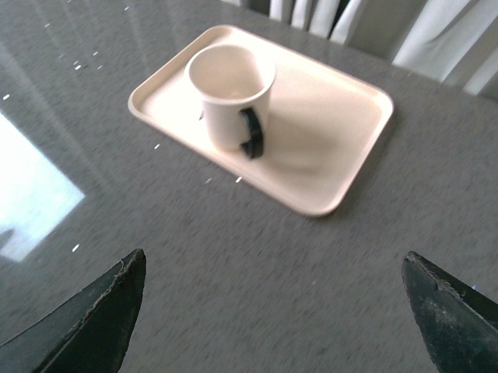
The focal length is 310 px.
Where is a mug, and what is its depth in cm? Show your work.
Position in the image: (232, 78)
Endpoints: (218, 147), (234, 44)
Size in pixels = sqrt((234 - 218)^2 + (147 - 44)^2) = 104 px
Real size: about 11.4 cm
Depth = focal length * real size / size in pixels = 310 * 11.4 / 104 = 34.0 cm
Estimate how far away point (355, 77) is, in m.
0.45
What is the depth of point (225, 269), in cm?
31.0
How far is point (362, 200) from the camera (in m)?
0.35
